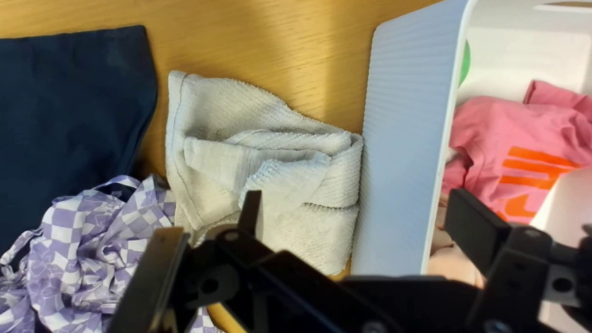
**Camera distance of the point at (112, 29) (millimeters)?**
About 303 mm.

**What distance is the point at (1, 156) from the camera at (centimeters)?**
About 31.6 cm.

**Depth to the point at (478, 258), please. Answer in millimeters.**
About 131 mm.

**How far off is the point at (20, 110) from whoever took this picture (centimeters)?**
About 30.9 cm.

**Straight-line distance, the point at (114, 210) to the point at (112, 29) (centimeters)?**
About 16.2 cm.

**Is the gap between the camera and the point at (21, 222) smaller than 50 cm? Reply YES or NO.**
YES.

